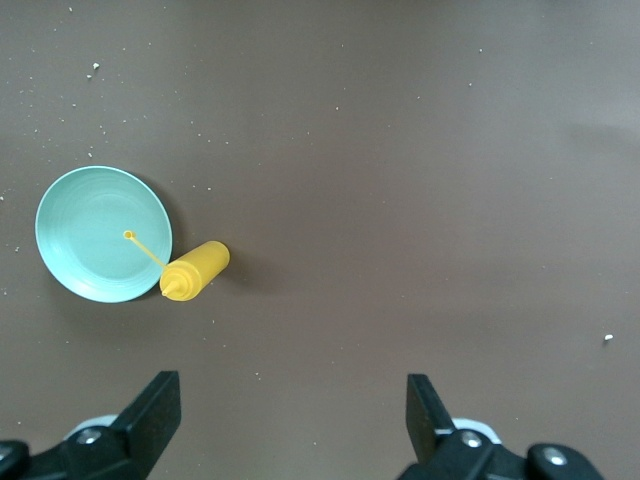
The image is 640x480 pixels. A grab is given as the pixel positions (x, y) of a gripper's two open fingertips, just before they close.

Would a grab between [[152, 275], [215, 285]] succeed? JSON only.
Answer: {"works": true}

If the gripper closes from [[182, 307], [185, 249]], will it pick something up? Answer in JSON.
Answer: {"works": true}

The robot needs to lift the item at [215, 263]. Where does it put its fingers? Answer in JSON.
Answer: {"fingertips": [[166, 254], [202, 301]]}

